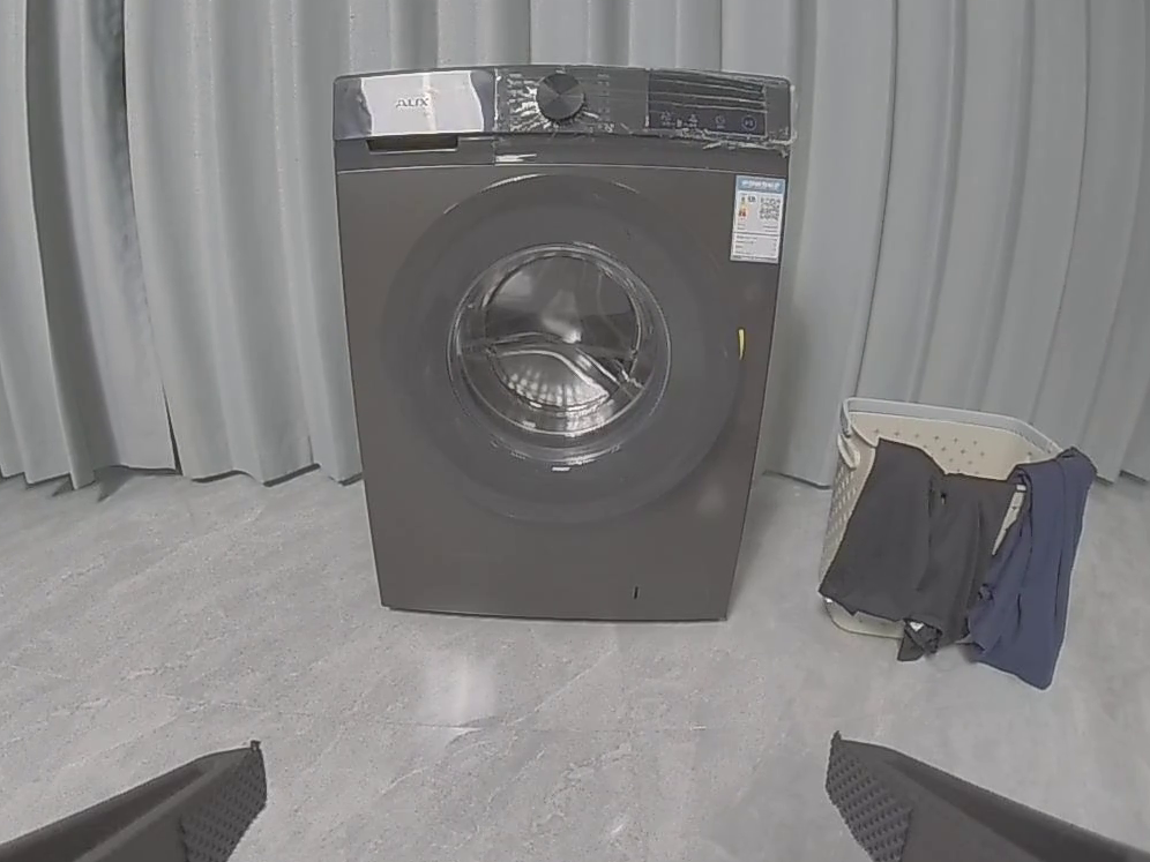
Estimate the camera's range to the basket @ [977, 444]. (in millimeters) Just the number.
965
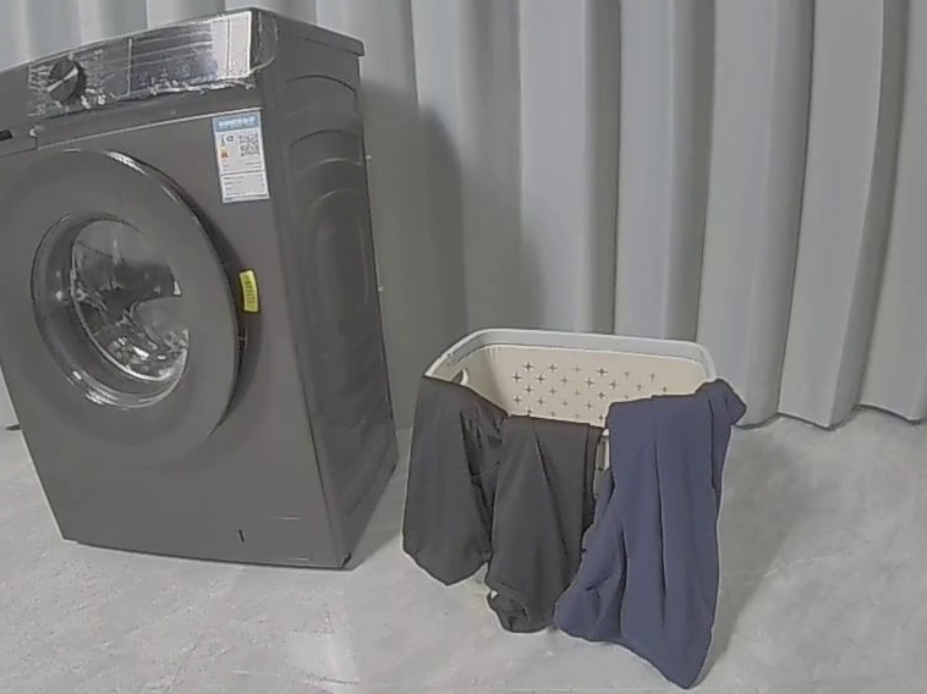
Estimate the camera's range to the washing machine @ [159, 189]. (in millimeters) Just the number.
706
